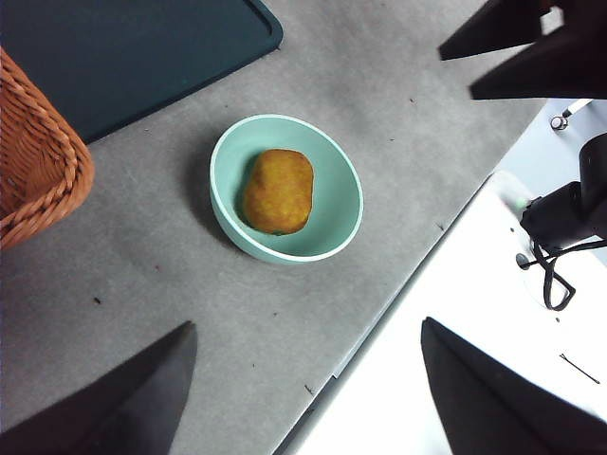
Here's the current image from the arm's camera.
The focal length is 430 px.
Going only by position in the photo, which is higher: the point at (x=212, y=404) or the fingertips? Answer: The fingertips
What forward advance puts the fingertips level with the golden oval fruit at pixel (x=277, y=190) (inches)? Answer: 8.1
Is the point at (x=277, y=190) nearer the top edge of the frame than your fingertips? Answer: Yes
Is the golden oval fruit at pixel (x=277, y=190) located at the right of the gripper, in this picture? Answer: No
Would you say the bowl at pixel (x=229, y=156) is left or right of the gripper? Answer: left
